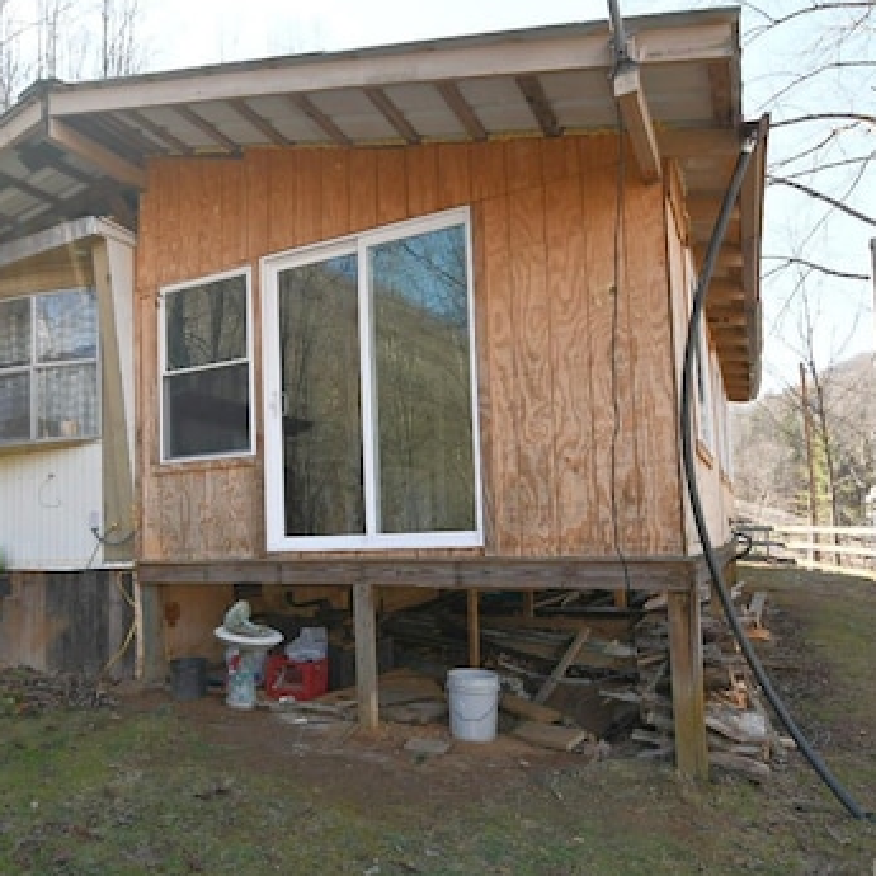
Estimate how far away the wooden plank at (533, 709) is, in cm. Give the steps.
Opposite edges: (500, 700), (561, 720)
Physical size: about 37.6 cm
Size in the image = sqrt((561 - 500)^2 + (720 - 700)^2) = 64 px
Focal length: about 810 px
Distance from the camera = focal length * physical size / size in the image = 810 * 37.6 / 64 = 475.9 cm
